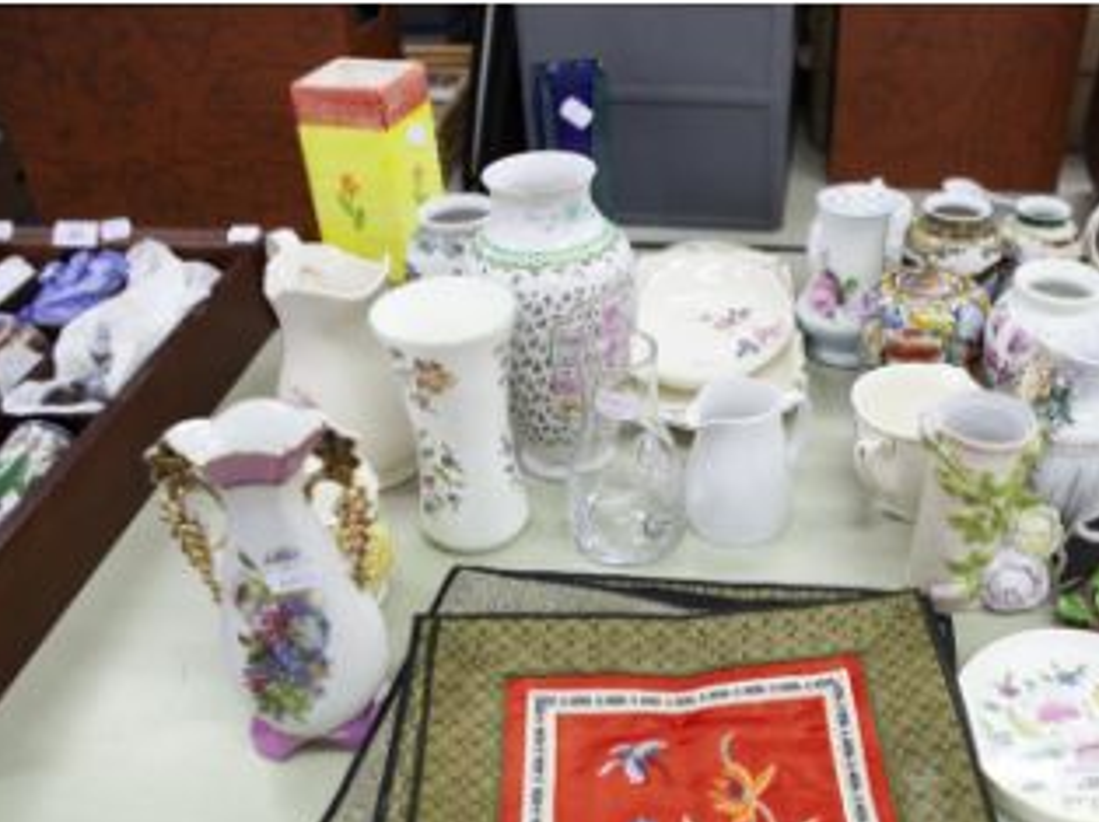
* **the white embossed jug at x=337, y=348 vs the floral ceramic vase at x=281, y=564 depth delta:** 8.1 inches
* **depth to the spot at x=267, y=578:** 29.4 inches
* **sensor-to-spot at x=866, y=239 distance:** 43.0 inches
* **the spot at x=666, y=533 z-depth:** 37.8 inches
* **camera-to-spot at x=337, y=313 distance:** 36.9 inches
